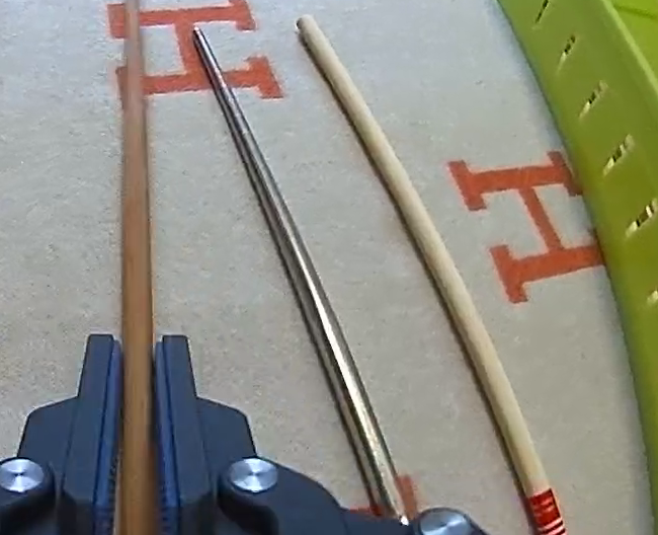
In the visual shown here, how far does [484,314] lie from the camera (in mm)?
155

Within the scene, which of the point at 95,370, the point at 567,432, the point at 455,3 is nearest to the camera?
the point at 95,370

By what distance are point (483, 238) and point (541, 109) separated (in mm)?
61

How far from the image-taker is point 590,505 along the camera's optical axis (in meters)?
0.140

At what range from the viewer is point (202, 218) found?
0.480 ft

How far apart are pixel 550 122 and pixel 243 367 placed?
0.425ft

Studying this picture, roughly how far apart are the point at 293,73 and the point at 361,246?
0.189 feet

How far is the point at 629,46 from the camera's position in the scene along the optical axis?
14.9cm

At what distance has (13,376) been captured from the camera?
0.117 meters

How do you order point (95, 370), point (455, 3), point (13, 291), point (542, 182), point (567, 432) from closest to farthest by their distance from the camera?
point (95, 370), point (13, 291), point (567, 432), point (542, 182), point (455, 3)

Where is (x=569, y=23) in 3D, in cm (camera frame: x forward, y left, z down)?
(17.6, -8.1, -7.1)

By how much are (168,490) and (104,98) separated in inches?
4.48

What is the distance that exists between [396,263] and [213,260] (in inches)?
1.78

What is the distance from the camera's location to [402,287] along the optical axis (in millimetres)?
152

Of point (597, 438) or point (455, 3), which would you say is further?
point (455, 3)

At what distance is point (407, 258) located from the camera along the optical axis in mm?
156

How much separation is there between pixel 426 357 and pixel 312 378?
2.9 cm

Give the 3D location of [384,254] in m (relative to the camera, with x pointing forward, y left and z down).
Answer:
(0.154, -0.014, -0.003)

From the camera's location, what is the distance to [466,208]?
168 millimetres

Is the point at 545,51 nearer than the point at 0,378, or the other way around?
the point at 0,378

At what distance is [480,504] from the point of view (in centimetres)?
13.3

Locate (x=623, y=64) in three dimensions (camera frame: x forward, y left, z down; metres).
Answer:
(0.154, -0.086, -0.051)
